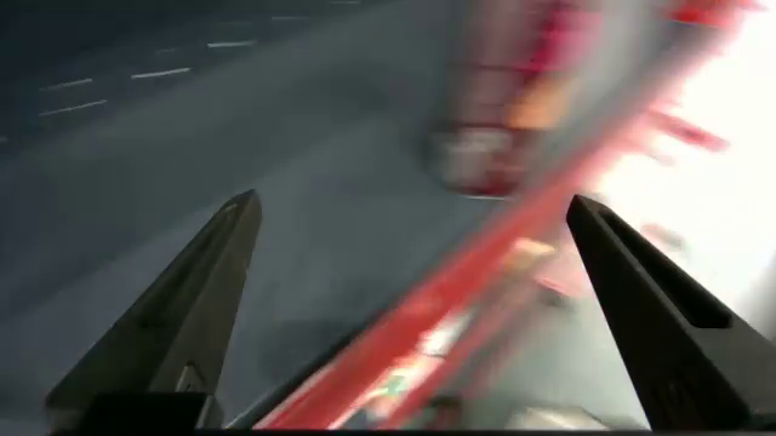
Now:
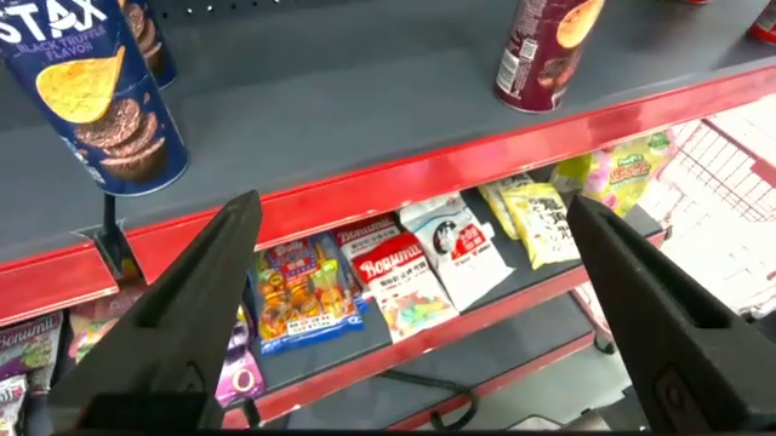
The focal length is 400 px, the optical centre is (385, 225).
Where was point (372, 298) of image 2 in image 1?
hidden
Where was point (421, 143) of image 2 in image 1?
[380, 295]
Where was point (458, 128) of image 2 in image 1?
[418, 253]
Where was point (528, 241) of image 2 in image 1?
hidden
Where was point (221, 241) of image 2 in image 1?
on the gripper
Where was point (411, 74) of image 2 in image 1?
[331, 175]
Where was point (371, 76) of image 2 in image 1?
[281, 195]
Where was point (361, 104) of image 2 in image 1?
[282, 250]
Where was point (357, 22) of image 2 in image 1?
[235, 104]
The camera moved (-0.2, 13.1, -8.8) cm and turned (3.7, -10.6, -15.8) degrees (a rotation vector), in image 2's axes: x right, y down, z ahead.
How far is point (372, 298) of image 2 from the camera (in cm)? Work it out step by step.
Match in image 1: hidden, so can't triangulate
Estimated depth ≈ 67.5 cm
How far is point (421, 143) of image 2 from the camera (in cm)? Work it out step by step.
Match in image 1: (380, 295)
Lens distortion: small
With the camera's turn undone = (380, 295) rotated by (-3.7, 10.6, 15.8) degrees = (431, 329)
Parallax in y = 329 - 143 = 186 px
Pixels from centre = 329 - 225 = 104 px
Depth = (focal length × move down - pixels from centre × move ahead) / parallax = (400 × 13.1 - 104 × (-8.8)) / 186 = (5240 - (-915.2)) / 186 = 6155.2 / 186 = 33.1 cm
